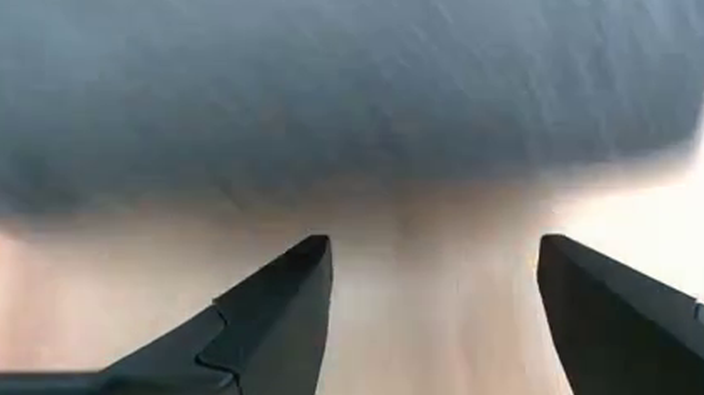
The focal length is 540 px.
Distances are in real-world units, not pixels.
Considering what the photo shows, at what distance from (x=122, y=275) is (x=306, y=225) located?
4.1cm

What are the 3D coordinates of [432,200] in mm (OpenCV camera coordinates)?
(20, 1, 131)

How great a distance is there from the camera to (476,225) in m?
0.13

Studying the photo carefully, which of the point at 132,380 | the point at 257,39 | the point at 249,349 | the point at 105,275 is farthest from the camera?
the point at 105,275

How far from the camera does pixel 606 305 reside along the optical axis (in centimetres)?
7.7

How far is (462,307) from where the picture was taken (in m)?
0.12

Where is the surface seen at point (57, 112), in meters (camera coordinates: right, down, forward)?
(-0.047, -0.014, 0.089)

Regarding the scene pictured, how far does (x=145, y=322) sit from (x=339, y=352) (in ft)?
0.14

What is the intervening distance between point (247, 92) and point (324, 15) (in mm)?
18

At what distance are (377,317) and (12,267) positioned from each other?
80 millimetres

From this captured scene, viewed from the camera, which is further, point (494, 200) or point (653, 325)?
point (494, 200)

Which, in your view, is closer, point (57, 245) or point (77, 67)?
point (77, 67)

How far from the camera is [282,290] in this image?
0.257 feet

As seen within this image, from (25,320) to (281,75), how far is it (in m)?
0.08

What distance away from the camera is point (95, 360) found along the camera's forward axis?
0.386 ft

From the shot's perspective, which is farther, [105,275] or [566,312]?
[105,275]

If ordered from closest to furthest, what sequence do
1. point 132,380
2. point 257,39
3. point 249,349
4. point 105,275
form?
point 132,380 < point 249,349 < point 257,39 < point 105,275

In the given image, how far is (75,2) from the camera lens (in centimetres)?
8.3

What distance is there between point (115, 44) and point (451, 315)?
3.44 inches

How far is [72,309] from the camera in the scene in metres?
0.12

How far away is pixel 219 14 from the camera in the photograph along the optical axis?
84mm

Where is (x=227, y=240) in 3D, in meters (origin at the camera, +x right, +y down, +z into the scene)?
(-0.028, 0.010, 0.125)

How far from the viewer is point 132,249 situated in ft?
0.40
